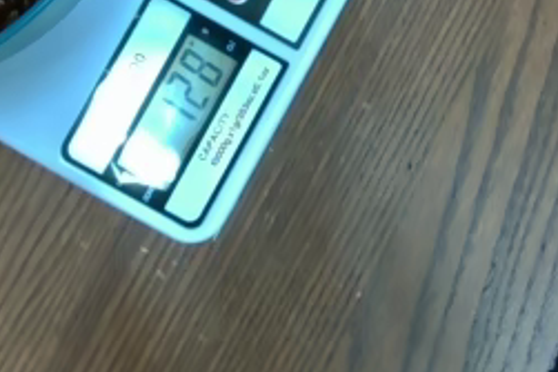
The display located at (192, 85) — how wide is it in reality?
2.0cm
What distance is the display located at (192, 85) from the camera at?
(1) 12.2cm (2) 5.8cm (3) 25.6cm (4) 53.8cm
(3)
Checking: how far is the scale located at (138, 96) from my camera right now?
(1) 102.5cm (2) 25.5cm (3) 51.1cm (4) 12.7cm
(2)
